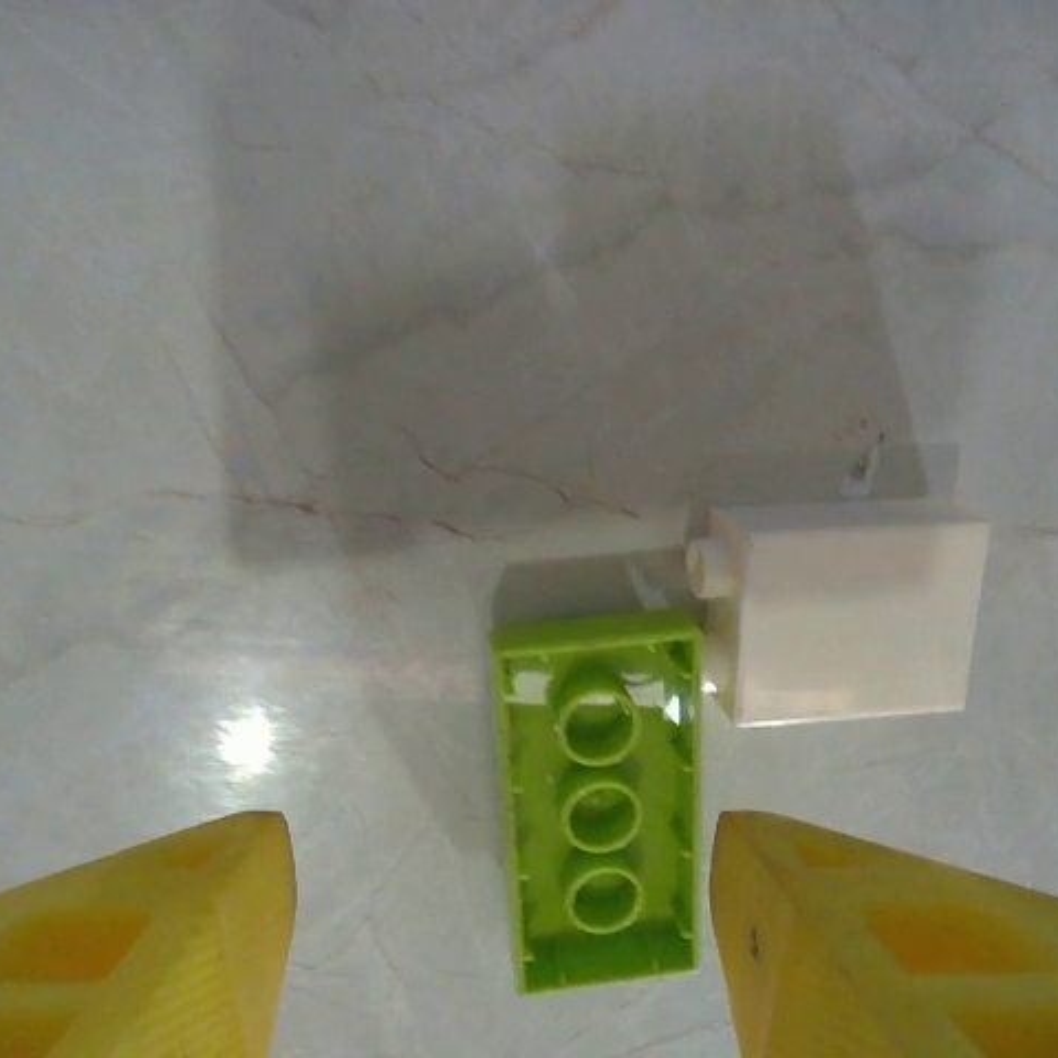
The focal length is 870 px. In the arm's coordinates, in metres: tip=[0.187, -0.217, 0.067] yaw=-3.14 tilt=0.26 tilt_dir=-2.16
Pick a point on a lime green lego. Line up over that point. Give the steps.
Lime green lego: pixel (598, 693)
Where the gripper would land: (452, 672)
Offset right in the image ≈ 0.020 m
Offset up in the image ≈ 0.001 m
Image right, in the arm's axes = (cos(yaw), sin(yaw)) = (cos(-3.14), sin(-3.14)) = (-1.000, -0.002)
Image up, in the arm's axes = (-sin(yaw), cos(yaw)) = (0.002, -1.000)
Move = offset right × image right + offset up × image up = 0.020 × (-1.000, -0.002) + 0.001 × (0.002, -1.000) = (-0.020, -0.001) m
Target = tip + move = (0.187, -0.217) + (-0.020, -0.001) = (0.167, -0.218) m
Length of the move = √((-0.020)² + (-0.001)²) = 0.02002 m
Lined up before the move (within 0.02 m)? 0.02002 ≥ 0.02, so no
